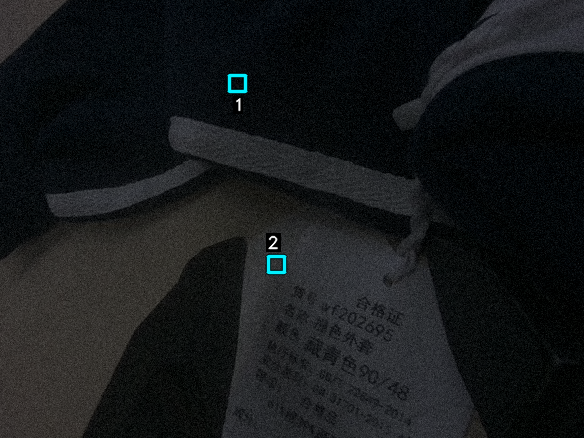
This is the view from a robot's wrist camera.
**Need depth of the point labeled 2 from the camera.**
About 4.5 inches.

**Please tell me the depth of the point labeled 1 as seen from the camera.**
About 3.9 inches.

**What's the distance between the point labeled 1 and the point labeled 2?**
About 2.1 inches.

